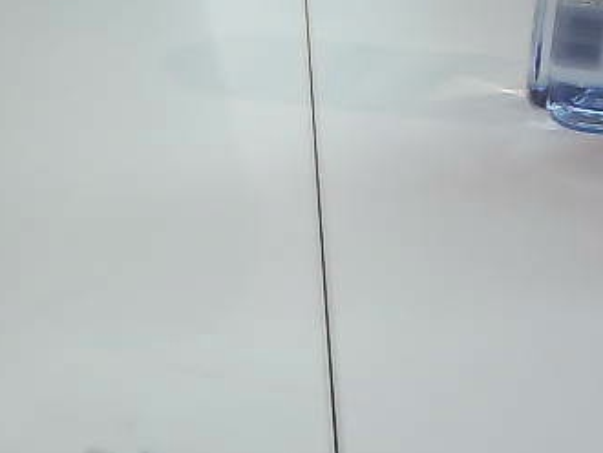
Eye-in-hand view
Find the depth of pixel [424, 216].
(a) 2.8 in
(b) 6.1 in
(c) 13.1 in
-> c
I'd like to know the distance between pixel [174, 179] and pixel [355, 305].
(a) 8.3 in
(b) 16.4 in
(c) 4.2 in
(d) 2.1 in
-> c
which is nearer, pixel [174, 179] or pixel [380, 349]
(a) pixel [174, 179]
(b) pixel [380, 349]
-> b
